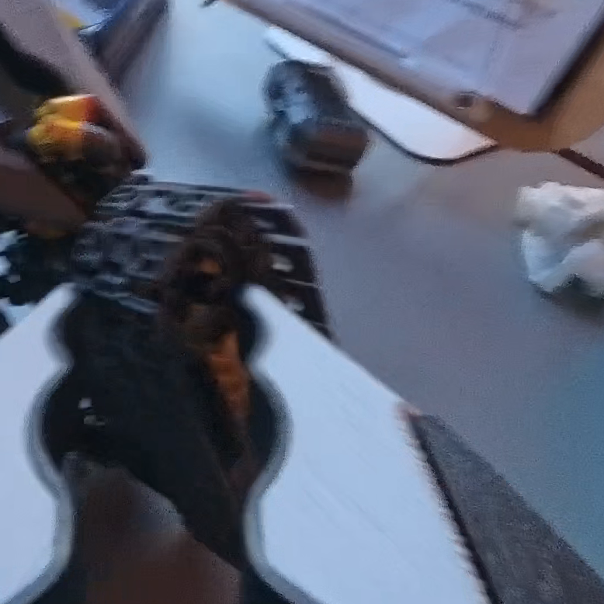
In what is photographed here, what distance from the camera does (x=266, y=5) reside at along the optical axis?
0.49 metres

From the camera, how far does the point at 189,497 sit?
165 mm

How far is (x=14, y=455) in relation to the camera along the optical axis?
7.9 centimetres

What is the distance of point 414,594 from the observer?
7.1 cm

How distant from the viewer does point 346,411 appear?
100mm

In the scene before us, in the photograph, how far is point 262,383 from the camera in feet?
0.34
